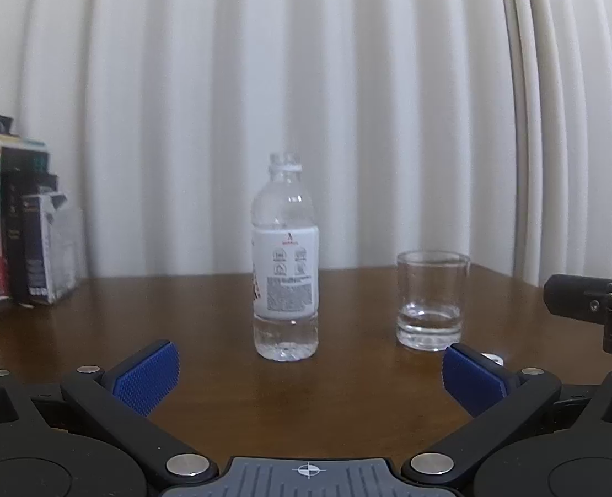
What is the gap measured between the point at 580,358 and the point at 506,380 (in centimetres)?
32.3

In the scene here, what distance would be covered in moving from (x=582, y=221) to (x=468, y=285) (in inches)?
18.75

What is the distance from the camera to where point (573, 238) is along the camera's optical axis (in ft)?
2.683

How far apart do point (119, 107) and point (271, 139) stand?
283mm

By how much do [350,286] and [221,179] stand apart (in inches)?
11.72

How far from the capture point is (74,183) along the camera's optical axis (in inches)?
25.91

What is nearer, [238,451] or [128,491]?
[128,491]

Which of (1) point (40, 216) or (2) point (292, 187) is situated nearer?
(2) point (292, 187)

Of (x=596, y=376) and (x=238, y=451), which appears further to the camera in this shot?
(x=596, y=376)

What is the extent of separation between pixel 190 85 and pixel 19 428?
711 mm

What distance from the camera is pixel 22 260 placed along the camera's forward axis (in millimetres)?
469

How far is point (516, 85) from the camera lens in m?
0.780

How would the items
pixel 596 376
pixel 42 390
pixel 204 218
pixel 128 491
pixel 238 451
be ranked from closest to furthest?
pixel 128 491, pixel 42 390, pixel 238 451, pixel 596 376, pixel 204 218

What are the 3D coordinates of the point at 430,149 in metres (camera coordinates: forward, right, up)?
(0.791, 0.249, 0.199)

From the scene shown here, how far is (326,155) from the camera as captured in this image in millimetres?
747

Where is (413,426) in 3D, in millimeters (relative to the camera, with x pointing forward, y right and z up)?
(252, 72, -119)

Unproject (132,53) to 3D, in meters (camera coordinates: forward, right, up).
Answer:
(0.649, -0.316, 0.356)

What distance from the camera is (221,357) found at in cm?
36.6

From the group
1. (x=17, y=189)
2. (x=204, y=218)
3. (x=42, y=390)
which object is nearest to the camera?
(x=42, y=390)

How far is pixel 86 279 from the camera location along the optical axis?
2.103 feet

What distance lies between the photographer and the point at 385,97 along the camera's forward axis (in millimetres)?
749

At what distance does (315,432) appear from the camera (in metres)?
0.251

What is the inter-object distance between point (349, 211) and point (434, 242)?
192 millimetres
